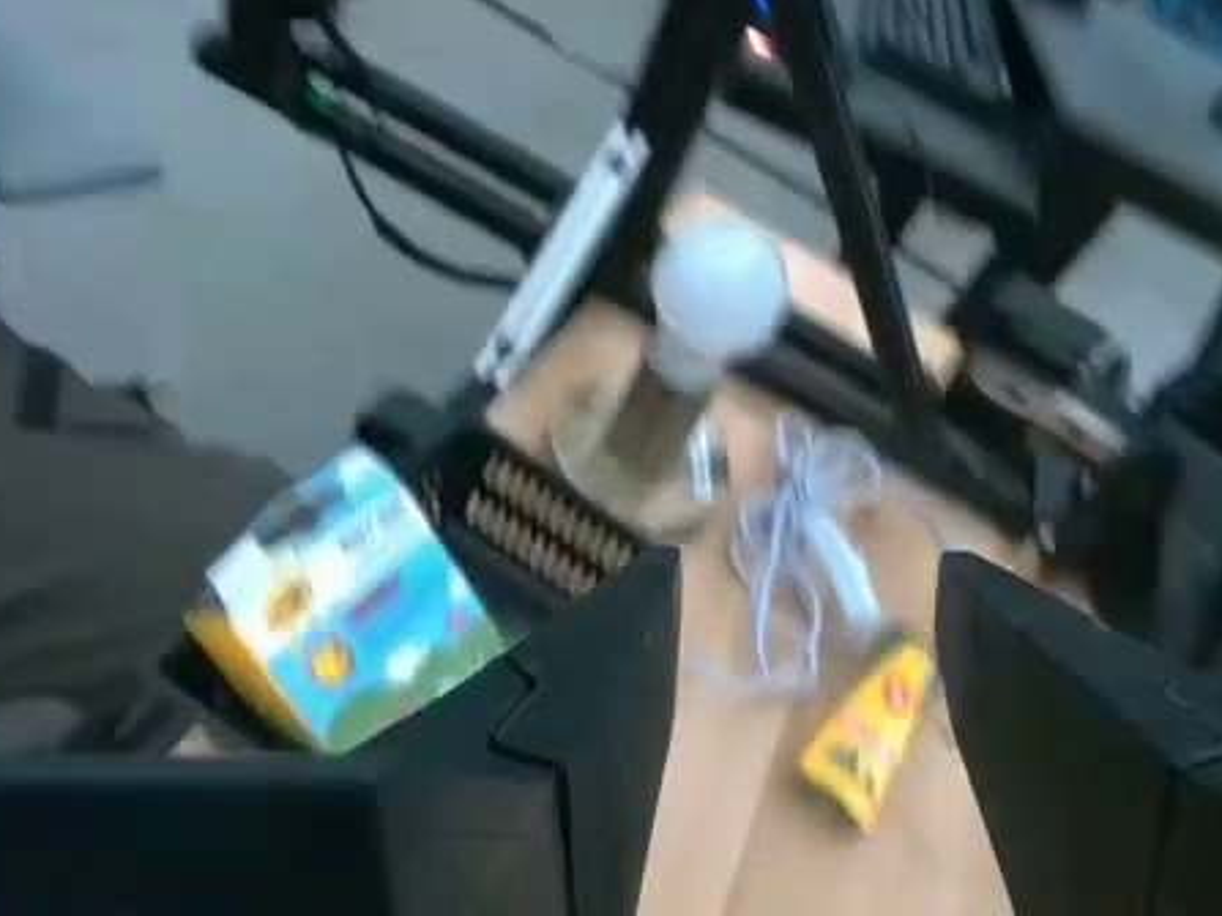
Which side of the yellow block at (x=865, y=720), left or right in the camera view, faces away from the packet at (x=354, y=602)?
[1] right
[2] left
[1]

Starting at the yellow block at (x=865, y=720) in the picture, which direction, left or right, leads horizontally to the packet at (x=354, y=602)?
[1] left
[2] right
[1]

